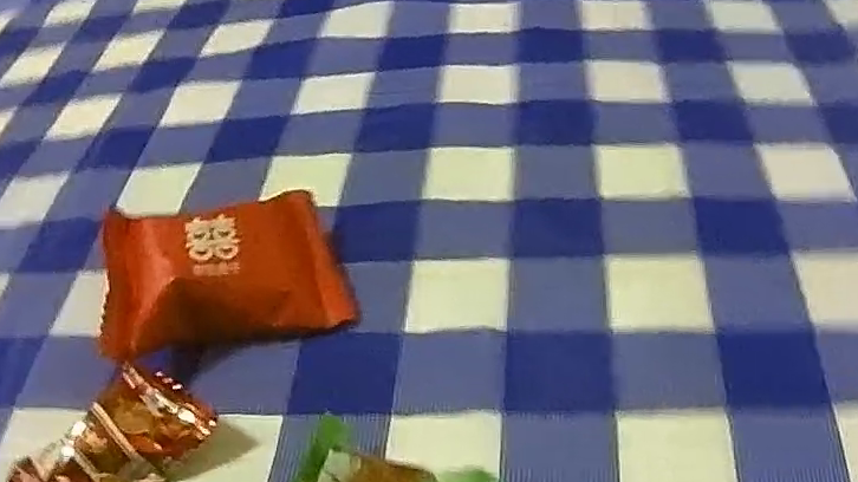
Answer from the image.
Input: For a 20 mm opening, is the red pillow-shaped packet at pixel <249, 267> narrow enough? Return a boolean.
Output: False
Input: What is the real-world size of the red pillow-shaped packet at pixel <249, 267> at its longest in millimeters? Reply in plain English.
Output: 63 mm.
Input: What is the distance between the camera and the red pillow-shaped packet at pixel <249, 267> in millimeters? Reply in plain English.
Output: About 227 mm from the camera.
